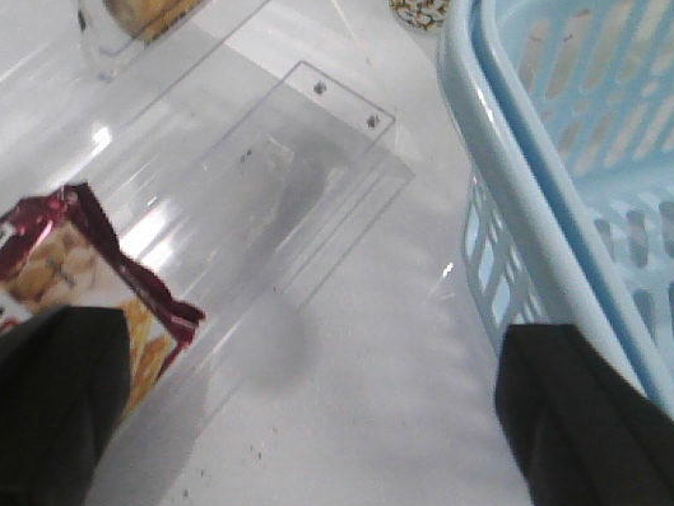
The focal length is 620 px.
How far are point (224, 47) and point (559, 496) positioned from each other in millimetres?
433

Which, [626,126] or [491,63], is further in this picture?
[626,126]

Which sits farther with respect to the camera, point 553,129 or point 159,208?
point 159,208

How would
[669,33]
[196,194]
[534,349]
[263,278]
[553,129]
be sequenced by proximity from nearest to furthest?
1. [534,349]
2. [669,33]
3. [553,129]
4. [263,278]
5. [196,194]

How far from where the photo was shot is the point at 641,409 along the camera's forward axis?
0.09 meters

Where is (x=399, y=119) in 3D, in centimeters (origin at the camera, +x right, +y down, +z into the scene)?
(4.3, -9.3, 42.9)

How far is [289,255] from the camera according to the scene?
1.263 ft

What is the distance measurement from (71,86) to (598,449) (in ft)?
1.47

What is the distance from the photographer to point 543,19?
25.7 cm

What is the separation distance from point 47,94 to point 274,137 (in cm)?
16.7

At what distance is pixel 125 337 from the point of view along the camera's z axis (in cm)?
10.4

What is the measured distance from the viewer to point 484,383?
352 mm

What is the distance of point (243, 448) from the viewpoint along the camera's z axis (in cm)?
33.7

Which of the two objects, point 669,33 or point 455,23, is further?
point 669,33

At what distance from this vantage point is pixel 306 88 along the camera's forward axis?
0.44 m

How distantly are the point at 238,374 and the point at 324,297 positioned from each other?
6.6 centimetres

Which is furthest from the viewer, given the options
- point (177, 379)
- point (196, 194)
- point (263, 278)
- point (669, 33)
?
point (196, 194)

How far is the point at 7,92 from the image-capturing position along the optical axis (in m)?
0.44

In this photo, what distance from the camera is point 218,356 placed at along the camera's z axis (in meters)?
0.36

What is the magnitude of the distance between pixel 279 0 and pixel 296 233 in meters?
0.21

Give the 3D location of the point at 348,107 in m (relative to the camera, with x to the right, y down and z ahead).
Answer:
(0.008, -0.102, 0.433)

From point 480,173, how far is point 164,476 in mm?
231

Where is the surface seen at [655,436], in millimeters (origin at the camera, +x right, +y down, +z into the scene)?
(40, 23, 81)
